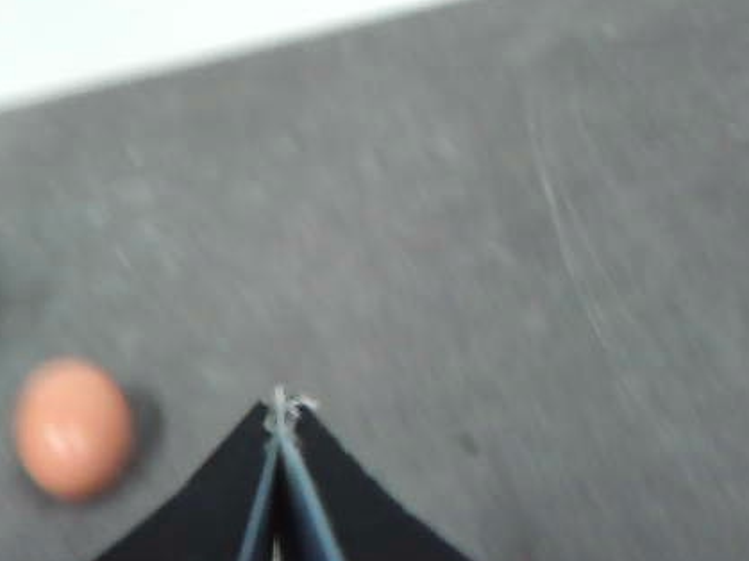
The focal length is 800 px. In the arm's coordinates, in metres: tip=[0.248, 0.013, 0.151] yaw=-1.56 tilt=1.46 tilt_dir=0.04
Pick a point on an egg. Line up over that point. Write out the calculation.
Egg: pixel (74, 429)
Where the gripper would land: below the image
Offset right in the image ~ -0.101 m
Offset up in the image ~ 0.132 m
Image right, in the arm's axes = (cos(yaw), sin(yaw)) = (cos(-1.56), sin(-1.56)) = (0.011, -1.000)
Image up, in the arm's axes = (-sin(yaw), cos(yaw)) = (1.000, 0.011)
Move = offset right * image right + offset up * image up = -0.101 * (0.011, -1.000) + 0.132 * (1.000, 0.011) = (0.131, 0.102) m
Target = tip + move = (0.248, 0.013) + (0.131, 0.102) = (0.379, 0.115) m
Distance to move = sqrt(0.131**2 + 0.102**2) = 0.166 m
Lined up already (within 0.02 m)? 0.166 >= 0.02, so no
